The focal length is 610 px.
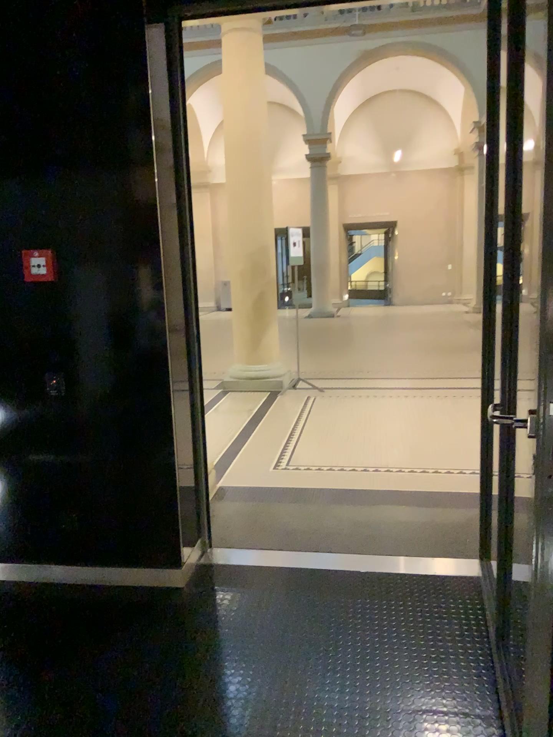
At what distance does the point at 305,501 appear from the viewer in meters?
3.68

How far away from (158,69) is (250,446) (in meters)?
2.93

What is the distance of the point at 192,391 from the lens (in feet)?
9.36

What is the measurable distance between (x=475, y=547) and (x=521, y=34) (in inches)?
88.7

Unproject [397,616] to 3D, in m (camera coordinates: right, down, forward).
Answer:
(0.49, 1.03, 2.47)

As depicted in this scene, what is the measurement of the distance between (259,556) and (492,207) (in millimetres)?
1938

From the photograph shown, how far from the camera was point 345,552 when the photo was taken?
118 inches

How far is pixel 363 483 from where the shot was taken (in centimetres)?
391

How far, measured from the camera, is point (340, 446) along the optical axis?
464 centimetres

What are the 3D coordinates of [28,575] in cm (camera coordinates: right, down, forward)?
(-113, 99, 282)

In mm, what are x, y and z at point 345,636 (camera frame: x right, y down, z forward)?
(272, 1067, 2369)

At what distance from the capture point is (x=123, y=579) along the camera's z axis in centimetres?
279

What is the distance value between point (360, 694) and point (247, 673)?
16.0 inches

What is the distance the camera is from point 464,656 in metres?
2.23

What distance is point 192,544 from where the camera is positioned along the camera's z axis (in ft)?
9.80

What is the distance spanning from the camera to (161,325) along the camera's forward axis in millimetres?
2604

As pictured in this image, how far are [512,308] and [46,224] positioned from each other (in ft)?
6.22

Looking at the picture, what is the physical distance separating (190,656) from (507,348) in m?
1.61
